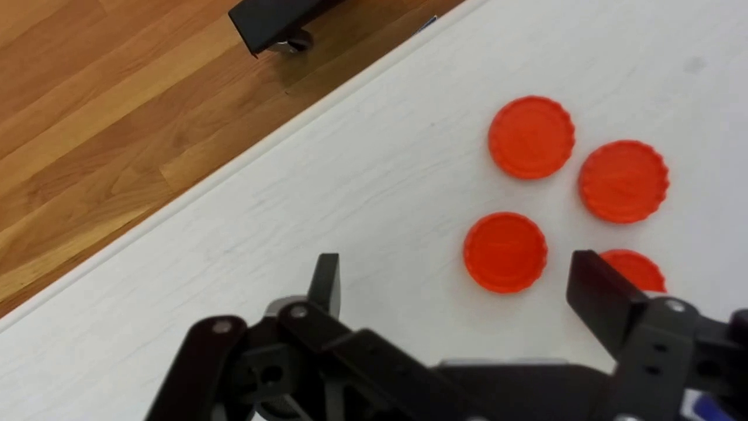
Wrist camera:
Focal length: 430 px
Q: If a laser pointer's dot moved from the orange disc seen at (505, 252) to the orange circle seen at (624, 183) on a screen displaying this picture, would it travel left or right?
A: Right.
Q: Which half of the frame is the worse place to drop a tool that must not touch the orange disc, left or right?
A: Right.
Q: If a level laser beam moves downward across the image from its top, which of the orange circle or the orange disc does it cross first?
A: The orange circle.
